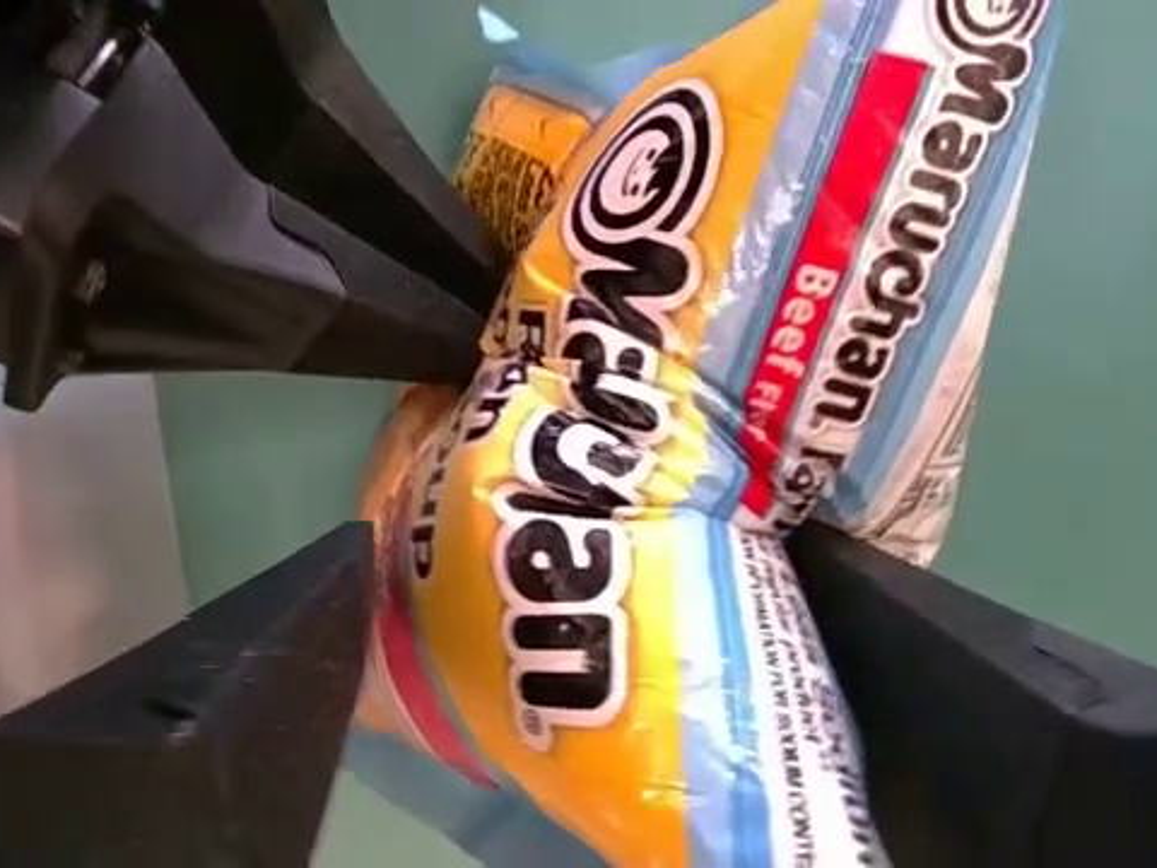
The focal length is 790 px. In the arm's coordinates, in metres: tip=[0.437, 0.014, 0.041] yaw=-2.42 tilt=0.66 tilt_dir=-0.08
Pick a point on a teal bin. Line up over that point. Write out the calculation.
Teal bin: at (1119, 534)
Spot straight below the gripper: (600, 566)
Offset right in the image ~ 0.066 m
Offset up in the image ~ 0.005 m
Image right, in the arm's axes = (cos(yaw), sin(yaw)) = (cos(-2.42), sin(-2.42)) = (-0.751, -0.661)
Image up, in the arm's axes = (-sin(yaw), cos(yaw)) = (0.661, -0.751)
Move = offset right * image right + offset up * image up = 0.066 * (-0.751, -0.661) + 0.005 * (0.661, -0.751) = (-0.046, -0.047) m
Goal = tip + move = (0.437, 0.014) + (-0.046, -0.047) = (0.391, -0.033) m
Length of the move = sqrt((-0.046)**2 + (-0.047)**2) = 0.066 m
Lined up already (within 0.02 m)? 0.066 >= 0.02, so no
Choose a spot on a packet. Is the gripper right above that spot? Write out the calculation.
Packet: at (760, 261)
Spot straight below the gripper: (600, 566)
Offset right in the image ~ 0.026 m
Offset up in the image ~ 0.036 m
Image right, in the arm's axes = (cos(yaw), sin(yaw)) = (cos(-2.42), sin(-2.42)) = (-0.751, -0.661)
Image up, in the arm's axes = (-sin(yaw), cos(yaw)) = (0.661, -0.751)
Move = offset right * image right + offset up * image up = 0.026 * (-0.751, -0.661) + 0.036 * (0.661, -0.751) = (0.004, -0.044) m
Goal = tip + move = (0.437, 0.014) + (0.004, -0.044) = (0.441, -0.030) m
Length of the move = sqrt(0.004**2 + (-0.044)**2) = 0.044 m
Lined up (within 0.02 m)? 0.044 >= 0.02, so no
